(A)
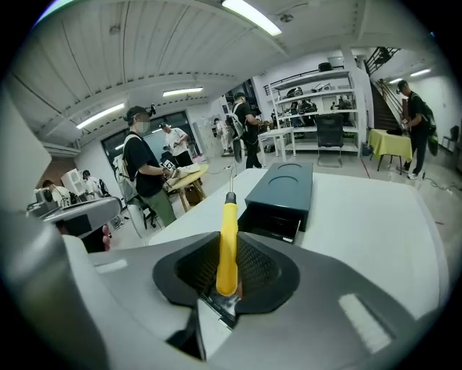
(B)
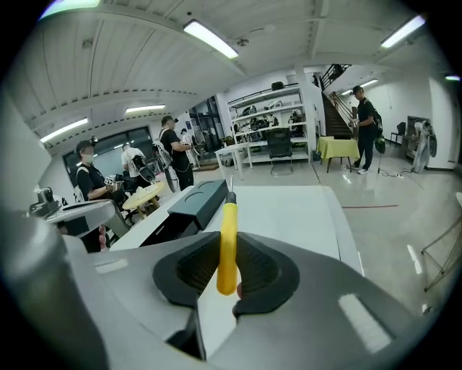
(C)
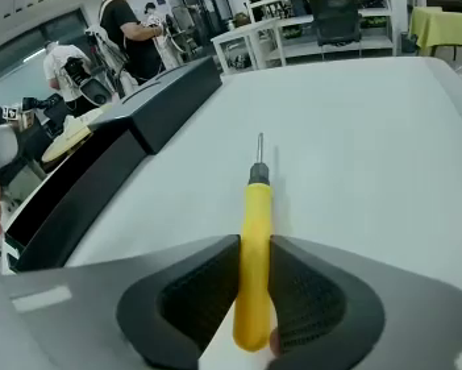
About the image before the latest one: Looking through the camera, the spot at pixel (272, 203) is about 1.2 ft away.
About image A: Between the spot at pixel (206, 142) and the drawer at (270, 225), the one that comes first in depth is the drawer at (270, 225).
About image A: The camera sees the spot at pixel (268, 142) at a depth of 12.3 ft.
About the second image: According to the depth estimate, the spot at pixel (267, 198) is 1.3 ft from the camera.
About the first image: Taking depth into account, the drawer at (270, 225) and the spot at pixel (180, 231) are 1.0 ft apart.
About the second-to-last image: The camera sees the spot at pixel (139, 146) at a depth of 12.6 ft.
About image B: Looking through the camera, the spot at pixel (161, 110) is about 11.9 ft away.
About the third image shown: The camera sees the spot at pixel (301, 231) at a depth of 0.5 ft.
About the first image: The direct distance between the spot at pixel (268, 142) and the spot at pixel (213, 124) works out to 8.3 ft.
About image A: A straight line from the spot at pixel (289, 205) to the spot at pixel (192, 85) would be 14.1 ft long.
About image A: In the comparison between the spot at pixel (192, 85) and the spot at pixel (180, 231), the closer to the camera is the spot at pixel (180, 231).
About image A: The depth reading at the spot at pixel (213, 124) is 14.7 ft.
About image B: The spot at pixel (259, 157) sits 10.7 ft from the camera.
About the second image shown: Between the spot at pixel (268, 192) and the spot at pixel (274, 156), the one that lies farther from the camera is the spot at pixel (274, 156).
